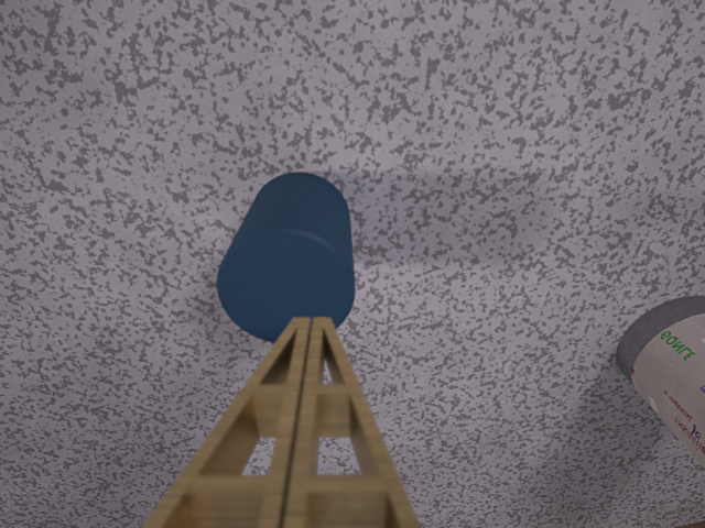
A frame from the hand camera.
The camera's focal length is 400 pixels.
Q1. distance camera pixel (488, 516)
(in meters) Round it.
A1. Maybe 0.31 m.

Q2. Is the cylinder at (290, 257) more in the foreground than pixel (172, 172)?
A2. yep

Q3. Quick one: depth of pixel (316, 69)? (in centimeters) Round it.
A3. 16 cm, roughly.

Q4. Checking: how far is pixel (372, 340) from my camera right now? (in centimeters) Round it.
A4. Roughly 23 cm from the viewpoint.

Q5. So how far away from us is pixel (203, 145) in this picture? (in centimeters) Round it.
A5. Its depth is about 17 cm.

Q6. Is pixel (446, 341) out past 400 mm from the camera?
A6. nope

